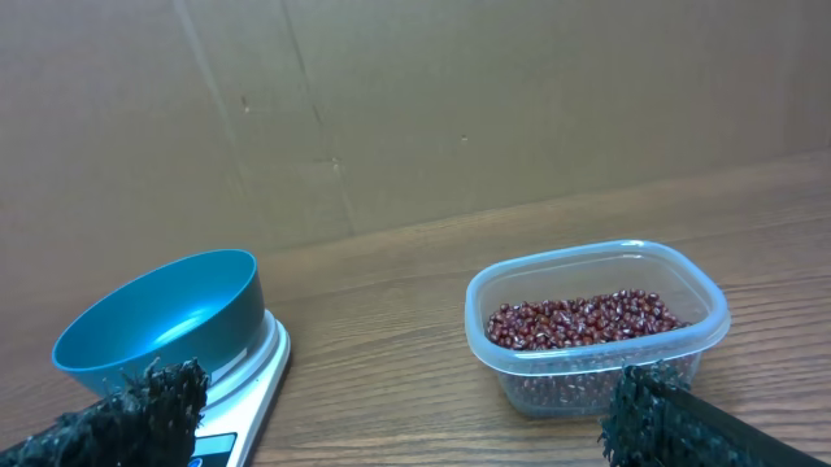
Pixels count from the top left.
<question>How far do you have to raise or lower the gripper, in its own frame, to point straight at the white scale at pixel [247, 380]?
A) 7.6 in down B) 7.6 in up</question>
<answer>A)</answer>
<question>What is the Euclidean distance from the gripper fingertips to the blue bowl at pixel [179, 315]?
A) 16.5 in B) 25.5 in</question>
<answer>A)</answer>
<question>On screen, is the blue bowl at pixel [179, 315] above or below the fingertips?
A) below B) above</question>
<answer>B)</answer>
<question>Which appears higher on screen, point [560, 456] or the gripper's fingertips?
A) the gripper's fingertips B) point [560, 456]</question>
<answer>A)</answer>
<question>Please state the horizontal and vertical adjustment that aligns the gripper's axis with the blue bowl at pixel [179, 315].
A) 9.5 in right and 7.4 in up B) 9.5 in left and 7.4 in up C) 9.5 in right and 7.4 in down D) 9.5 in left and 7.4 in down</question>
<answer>D)</answer>
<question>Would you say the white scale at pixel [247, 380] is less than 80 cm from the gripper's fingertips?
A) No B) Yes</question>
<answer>B)</answer>
